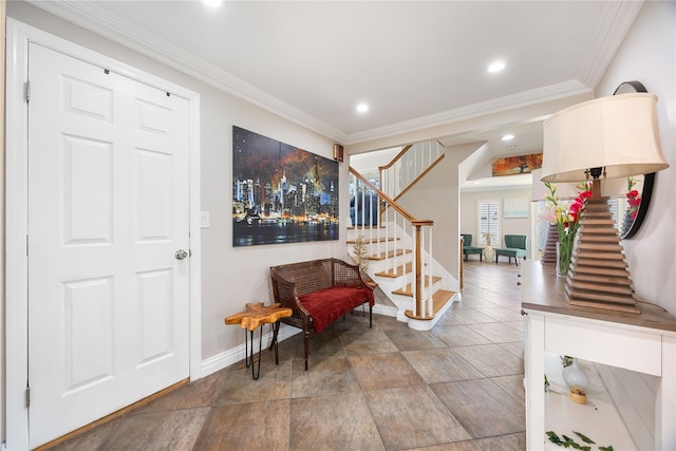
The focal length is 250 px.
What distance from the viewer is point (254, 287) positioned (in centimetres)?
238

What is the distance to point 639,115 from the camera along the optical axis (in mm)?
873

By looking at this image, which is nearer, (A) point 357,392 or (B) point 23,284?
(B) point 23,284

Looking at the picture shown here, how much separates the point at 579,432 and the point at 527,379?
0.41 m

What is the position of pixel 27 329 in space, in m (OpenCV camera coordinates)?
(-1.62, 0.54, 1.30)

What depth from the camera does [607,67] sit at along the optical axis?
1.81 metres

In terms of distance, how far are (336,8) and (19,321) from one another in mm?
2382

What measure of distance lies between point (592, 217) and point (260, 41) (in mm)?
2122

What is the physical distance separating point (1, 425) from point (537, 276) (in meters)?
3.07

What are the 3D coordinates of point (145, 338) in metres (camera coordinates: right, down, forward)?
(-1.32, 0.77, 1.70)

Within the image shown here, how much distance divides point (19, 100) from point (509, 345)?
13.1ft

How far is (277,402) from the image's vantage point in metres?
1.70

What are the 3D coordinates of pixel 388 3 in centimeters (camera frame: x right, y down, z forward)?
(28, -124, 139)

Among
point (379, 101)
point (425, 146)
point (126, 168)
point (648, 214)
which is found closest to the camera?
point (648, 214)

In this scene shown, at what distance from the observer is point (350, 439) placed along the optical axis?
1.39 metres

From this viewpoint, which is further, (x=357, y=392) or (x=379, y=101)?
(x=379, y=101)

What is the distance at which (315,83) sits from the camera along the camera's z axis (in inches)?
86.6

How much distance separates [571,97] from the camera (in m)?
2.22

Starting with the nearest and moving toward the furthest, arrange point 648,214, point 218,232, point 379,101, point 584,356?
1. point 584,356
2. point 648,214
3. point 218,232
4. point 379,101

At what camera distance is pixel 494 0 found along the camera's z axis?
1369 mm

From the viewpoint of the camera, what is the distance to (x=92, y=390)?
4.90 ft

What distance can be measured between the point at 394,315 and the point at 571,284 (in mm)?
2445

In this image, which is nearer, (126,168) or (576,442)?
(576,442)
